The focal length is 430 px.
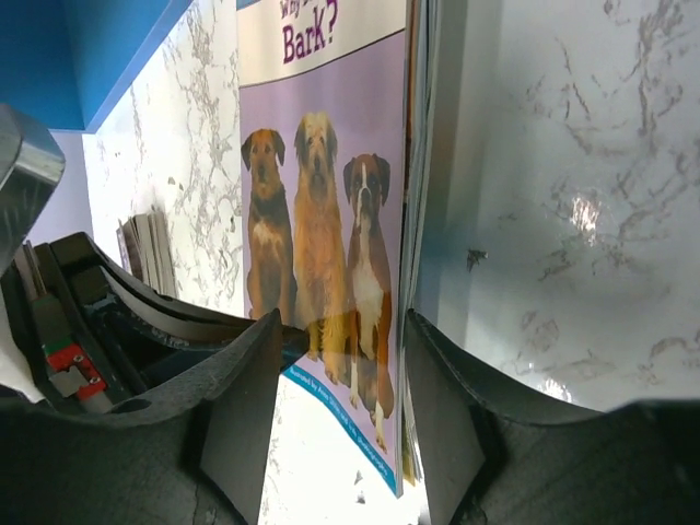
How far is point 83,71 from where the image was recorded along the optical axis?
490 millimetres

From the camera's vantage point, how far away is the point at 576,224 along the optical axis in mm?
124

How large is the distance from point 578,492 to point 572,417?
2.1cm

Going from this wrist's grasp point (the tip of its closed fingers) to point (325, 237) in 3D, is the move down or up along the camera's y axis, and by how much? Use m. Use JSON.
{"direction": "up", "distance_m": 0.032}

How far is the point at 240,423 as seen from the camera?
9.0 cm

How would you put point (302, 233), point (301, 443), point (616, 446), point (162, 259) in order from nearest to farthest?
1. point (616, 446)
2. point (302, 233)
3. point (301, 443)
4. point (162, 259)

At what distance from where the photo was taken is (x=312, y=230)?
19.9cm

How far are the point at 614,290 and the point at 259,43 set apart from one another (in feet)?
0.61

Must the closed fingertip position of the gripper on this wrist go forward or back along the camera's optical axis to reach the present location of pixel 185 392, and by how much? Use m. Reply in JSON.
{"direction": "back", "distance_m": 0.067}

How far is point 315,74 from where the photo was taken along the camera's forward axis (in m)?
0.17

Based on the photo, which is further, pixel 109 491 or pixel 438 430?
pixel 438 430

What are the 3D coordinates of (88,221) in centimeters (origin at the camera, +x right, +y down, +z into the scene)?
(-40.5, -6.5, 66.1)

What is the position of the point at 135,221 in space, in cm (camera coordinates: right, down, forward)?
(-19.0, -3.7, 38.0)

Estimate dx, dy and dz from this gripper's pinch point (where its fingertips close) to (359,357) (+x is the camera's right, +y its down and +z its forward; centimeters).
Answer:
(0.7, 1.9, 3.5)

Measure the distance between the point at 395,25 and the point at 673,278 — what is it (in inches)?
4.25

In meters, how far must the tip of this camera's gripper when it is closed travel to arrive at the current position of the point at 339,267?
0.04

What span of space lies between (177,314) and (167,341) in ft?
0.09

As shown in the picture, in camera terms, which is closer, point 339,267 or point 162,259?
point 339,267

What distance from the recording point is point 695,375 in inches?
4.23

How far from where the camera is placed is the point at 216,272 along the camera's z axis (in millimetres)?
318

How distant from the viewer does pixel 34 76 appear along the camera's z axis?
1.630 feet

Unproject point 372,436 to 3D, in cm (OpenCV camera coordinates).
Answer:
(1.1, 7.5, 18.3)

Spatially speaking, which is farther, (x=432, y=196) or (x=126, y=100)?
(x=126, y=100)

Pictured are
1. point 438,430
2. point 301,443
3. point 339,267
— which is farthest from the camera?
point 301,443

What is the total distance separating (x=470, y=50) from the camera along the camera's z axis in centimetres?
14.1

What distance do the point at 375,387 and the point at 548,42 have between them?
13.6 centimetres

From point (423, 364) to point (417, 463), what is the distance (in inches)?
3.61
